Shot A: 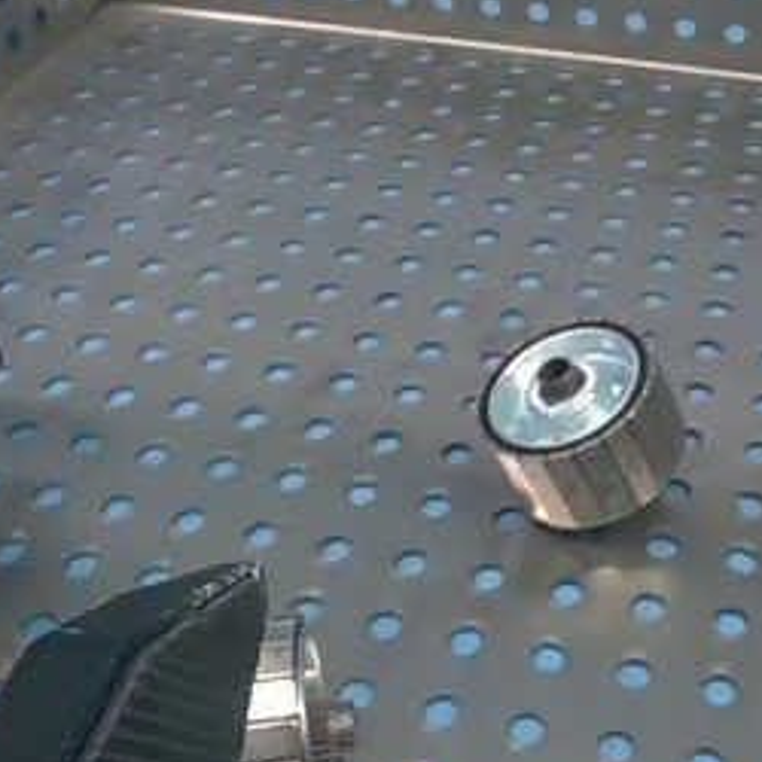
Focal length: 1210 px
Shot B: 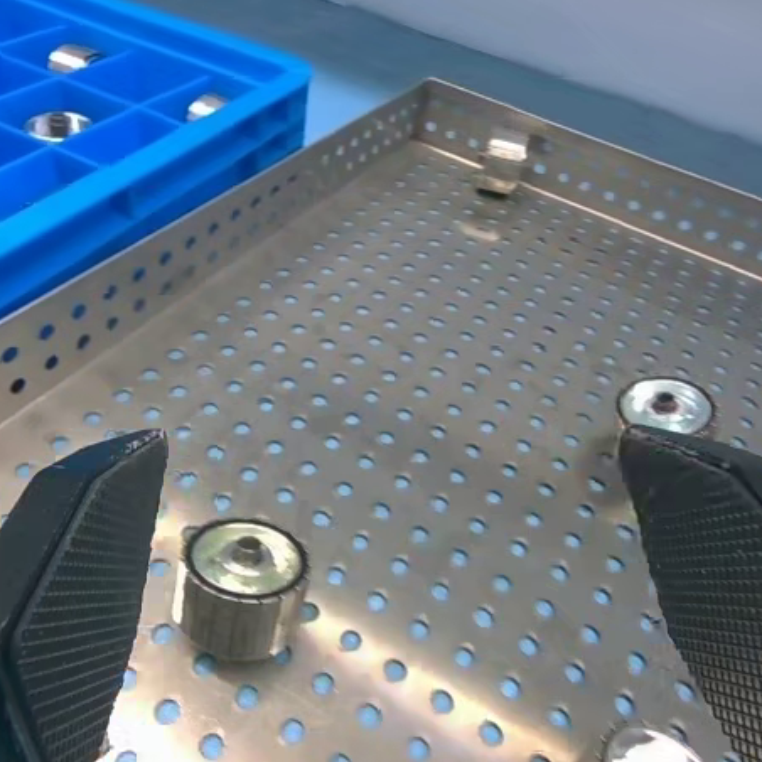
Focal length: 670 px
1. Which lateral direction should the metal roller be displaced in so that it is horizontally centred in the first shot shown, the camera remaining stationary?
left
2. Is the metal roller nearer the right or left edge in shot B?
left
